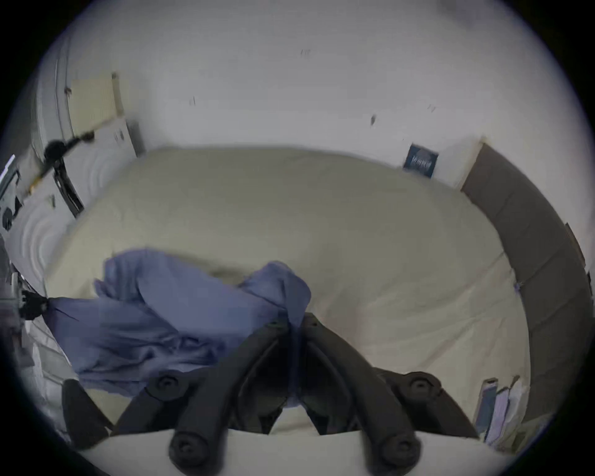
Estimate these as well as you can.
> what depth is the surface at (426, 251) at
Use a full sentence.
The picture puts the surface at (426, 251) at a depth of 36.1 centimeters.
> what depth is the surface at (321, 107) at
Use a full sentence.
The picture puts the surface at (321, 107) at a depth of 65.9 centimeters.
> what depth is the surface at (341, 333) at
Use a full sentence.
The picture puts the surface at (341, 333) at a depth of 25.6 centimeters.
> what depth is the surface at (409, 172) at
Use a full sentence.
The picture puts the surface at (409, 172) at a depth of 69.6 centimeters.
